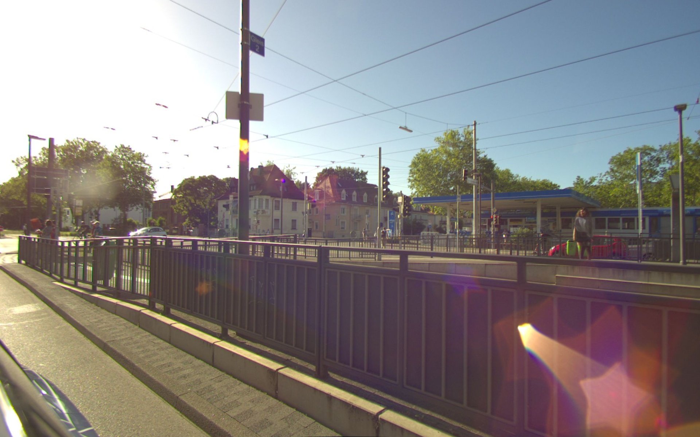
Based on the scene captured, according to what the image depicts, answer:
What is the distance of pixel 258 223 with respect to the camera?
206ft

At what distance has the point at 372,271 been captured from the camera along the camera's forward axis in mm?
12944

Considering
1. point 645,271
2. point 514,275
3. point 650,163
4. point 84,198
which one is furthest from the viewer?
point 84,198

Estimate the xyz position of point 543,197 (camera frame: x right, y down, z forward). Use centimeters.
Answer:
(1803, -175, 3304)

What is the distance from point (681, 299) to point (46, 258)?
15.7m

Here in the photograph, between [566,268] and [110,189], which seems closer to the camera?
[566,268]

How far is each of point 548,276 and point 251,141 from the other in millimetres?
9599

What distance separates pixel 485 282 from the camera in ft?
33.5

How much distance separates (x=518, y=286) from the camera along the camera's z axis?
9505 millimetres

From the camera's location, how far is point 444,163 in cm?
5555

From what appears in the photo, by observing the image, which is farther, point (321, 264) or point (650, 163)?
point (650, 163)

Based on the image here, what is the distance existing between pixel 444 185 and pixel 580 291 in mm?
46081

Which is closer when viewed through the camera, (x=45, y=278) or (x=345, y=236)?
(x=45, y=278)

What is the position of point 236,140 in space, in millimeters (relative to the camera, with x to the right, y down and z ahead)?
(-1106, -769, 3737)

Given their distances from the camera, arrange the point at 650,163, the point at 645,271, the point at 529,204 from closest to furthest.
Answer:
the point at 645,271
the point at 529,204
the point at 650,163

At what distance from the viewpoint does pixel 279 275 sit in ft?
37.0

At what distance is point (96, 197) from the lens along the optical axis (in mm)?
79295

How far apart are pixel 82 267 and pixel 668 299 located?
1252 cm

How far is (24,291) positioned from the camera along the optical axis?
8057 millimetres

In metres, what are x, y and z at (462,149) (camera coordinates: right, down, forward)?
(18.60, -10.44, 57.63)

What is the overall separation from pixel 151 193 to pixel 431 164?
2248 inches

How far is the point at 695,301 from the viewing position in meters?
7.72

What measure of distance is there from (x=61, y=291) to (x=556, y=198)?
123 ft
